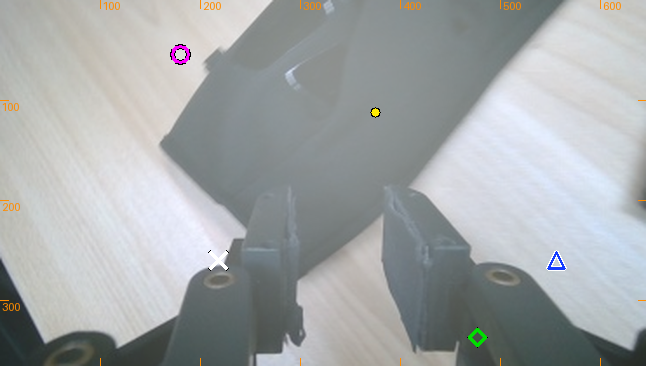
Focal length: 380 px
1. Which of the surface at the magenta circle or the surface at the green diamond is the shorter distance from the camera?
The surface at the green diamond
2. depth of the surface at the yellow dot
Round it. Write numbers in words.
Fifteen centimetres
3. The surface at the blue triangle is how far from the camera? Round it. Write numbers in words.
Fourteen centimetres
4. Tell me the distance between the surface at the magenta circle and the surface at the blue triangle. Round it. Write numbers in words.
Eighteen centimetres
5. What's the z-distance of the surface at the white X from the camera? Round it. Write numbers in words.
Fifteen centimetres
